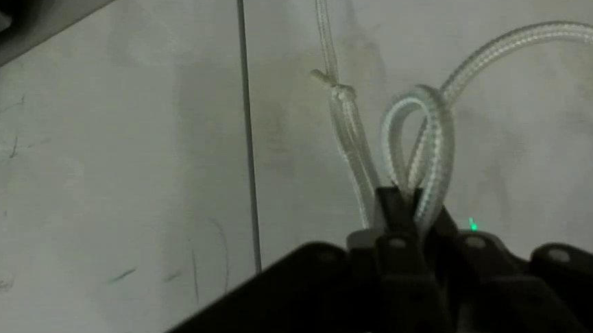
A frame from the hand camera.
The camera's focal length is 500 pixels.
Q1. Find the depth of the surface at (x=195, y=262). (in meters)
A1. Roughly 0.381 m.

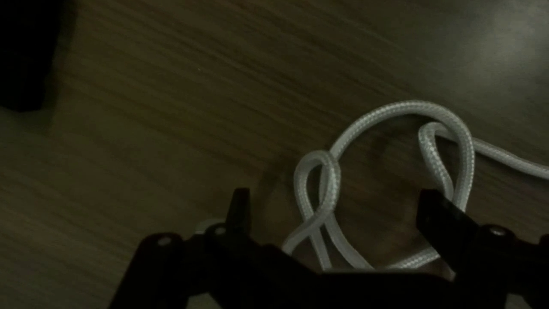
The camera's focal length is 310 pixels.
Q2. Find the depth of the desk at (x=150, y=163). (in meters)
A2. Roughly 0.165 m.

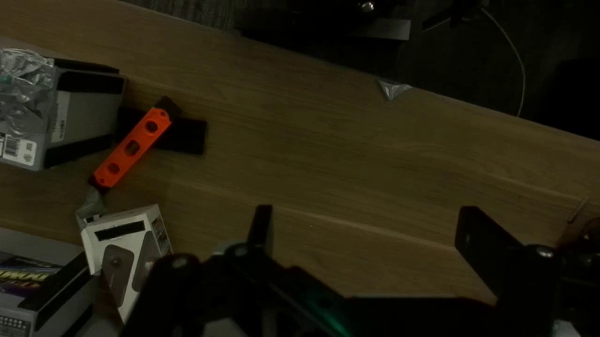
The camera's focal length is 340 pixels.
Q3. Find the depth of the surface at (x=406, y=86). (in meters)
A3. Roughly 0.642 m.

